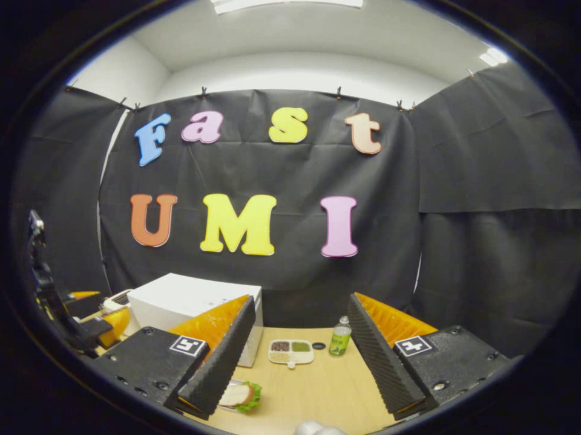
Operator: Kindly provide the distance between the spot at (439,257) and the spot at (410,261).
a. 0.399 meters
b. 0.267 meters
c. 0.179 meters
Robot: c. 0.179 meters
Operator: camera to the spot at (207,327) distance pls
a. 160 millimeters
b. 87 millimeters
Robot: b. 87 millimeters
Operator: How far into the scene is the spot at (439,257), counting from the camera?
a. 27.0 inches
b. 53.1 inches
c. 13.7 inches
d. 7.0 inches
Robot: a. 27.0 inches
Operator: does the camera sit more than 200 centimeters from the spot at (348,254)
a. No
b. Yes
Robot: a. No
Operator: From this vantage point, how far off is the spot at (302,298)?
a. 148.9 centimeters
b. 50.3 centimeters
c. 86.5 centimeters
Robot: c. 86.5 centimeters
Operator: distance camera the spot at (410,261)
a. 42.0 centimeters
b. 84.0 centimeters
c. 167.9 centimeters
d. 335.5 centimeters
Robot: b. 84.0 centimeters
